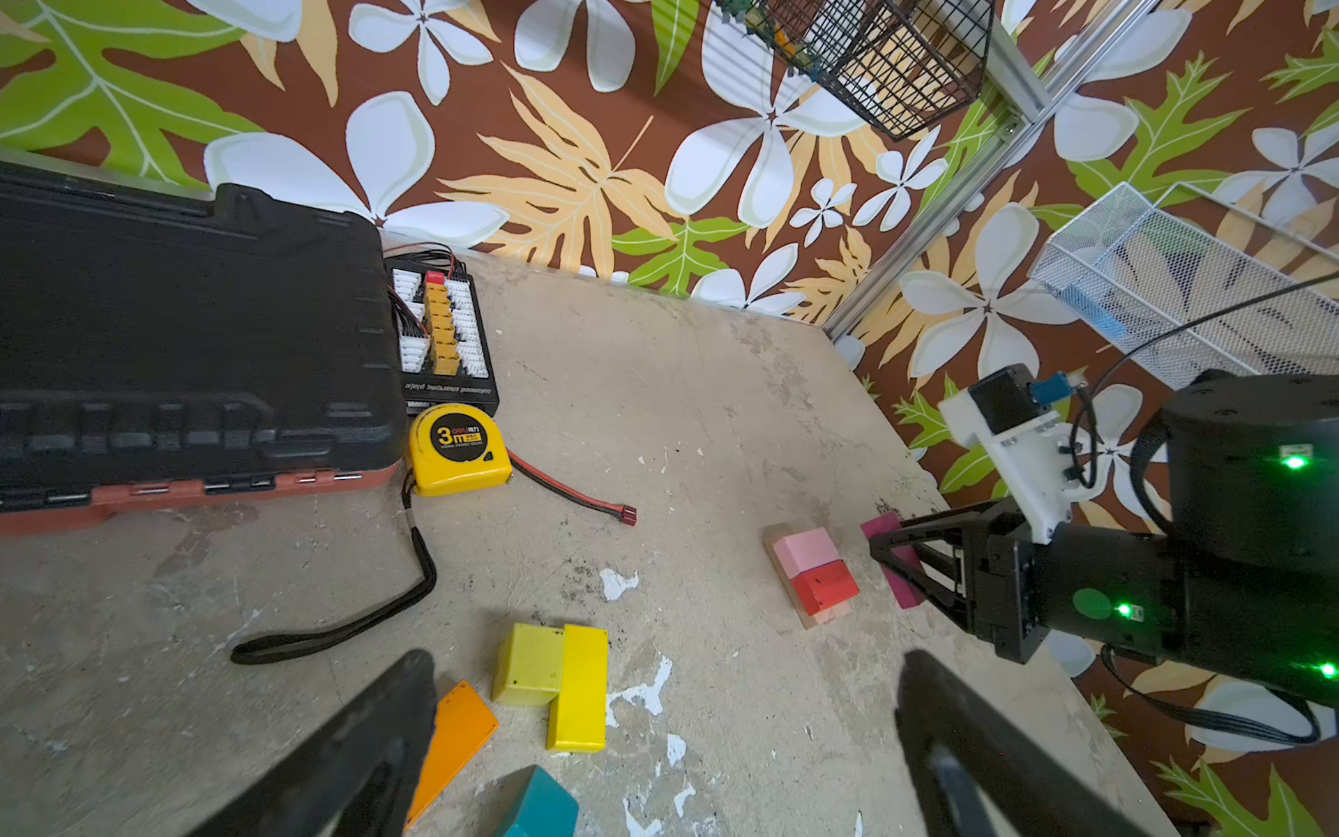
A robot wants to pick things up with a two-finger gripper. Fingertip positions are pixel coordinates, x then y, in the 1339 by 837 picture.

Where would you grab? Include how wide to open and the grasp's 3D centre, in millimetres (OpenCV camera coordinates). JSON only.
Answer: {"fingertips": [[508, 619], [601, 769]], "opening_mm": 90, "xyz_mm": [-63, 144, 260]}

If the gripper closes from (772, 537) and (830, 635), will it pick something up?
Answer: Yes

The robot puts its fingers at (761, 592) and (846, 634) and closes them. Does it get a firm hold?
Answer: No

